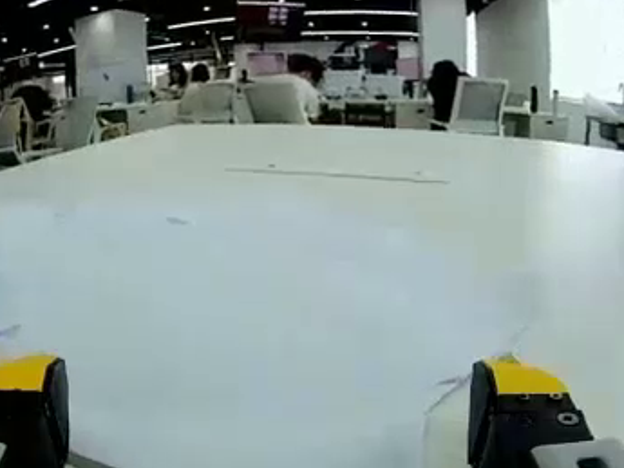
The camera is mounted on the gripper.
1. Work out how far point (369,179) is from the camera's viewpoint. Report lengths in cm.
47.2 cm
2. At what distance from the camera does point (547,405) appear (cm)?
8.1 cm
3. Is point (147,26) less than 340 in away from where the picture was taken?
Yep
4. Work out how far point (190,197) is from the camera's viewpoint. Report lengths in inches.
15.3 in
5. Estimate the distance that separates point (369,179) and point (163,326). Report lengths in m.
0.348 m
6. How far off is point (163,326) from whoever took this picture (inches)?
7.0 in
